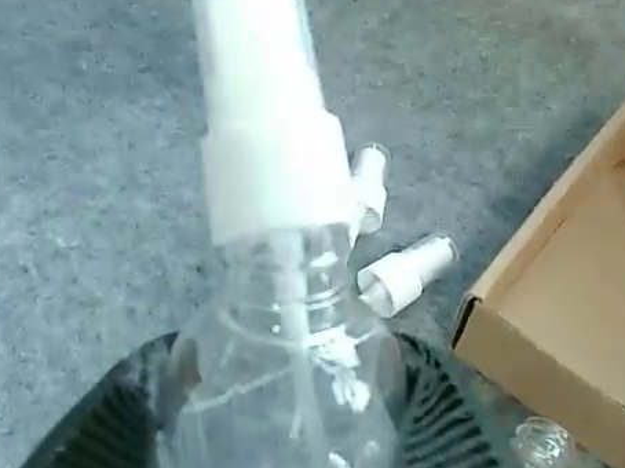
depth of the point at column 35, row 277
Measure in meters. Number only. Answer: 0.271
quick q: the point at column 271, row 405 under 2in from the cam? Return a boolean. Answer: False
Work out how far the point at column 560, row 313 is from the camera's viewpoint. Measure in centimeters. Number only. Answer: 26.3
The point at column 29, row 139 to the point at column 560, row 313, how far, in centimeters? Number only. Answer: 27.1
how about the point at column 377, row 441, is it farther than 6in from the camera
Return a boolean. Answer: False
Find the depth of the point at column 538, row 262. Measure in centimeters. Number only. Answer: 27.9
